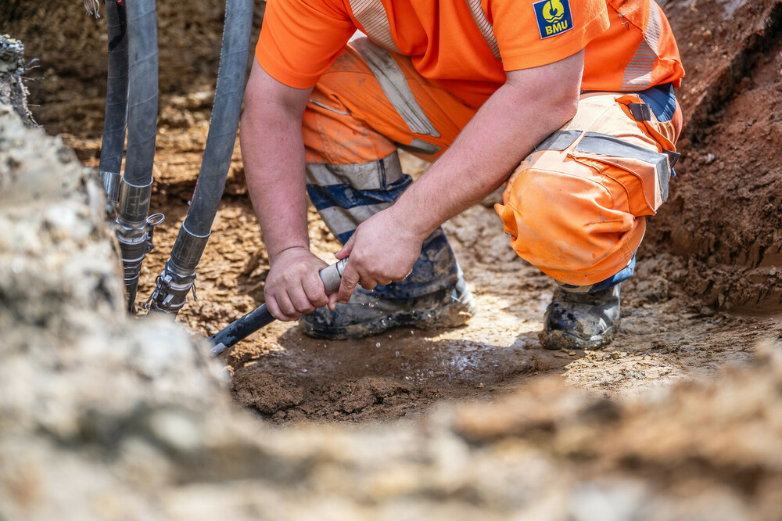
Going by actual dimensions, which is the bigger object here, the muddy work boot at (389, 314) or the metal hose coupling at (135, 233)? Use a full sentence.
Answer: Of the muddy work boot at (389, 314) and the metal hose coupling at (135, 233), the bigger one in real life is the muddy work boot.
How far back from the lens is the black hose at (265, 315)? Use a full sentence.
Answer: The picture puts the black hose at (265, 315) at a depth of 4.2 feet.
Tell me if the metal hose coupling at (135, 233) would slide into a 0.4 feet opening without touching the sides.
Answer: Yep.
